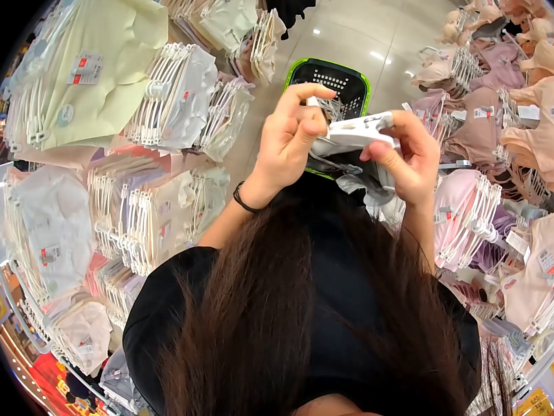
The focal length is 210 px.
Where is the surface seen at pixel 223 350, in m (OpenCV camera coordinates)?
(-0.036, 0.087, 0.108)

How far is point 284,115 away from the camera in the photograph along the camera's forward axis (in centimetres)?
17.7

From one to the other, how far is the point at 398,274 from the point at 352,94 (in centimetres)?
99.6

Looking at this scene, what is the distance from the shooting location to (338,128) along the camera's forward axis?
0.179m

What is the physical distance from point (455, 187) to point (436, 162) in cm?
47.1

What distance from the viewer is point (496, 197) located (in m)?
0.364

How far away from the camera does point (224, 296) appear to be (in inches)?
5.53

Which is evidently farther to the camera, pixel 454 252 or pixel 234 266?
pixel 454 252

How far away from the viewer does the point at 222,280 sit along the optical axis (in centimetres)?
15.1

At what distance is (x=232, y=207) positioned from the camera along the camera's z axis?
0.898ft

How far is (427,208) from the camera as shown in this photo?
0.199 metres

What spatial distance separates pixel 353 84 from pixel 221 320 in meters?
1.047

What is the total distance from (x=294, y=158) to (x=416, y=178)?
0.116m

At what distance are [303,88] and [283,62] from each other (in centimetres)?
138.8

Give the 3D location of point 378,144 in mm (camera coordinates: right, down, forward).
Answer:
(83, -54, 157)

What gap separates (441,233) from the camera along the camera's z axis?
0.475 m

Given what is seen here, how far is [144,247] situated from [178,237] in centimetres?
19.1

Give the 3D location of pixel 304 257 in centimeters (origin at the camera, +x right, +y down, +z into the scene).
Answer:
(2.4, 4.3, 18.0)

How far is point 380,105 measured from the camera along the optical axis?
1072 mm

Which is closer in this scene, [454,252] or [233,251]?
[233,251]
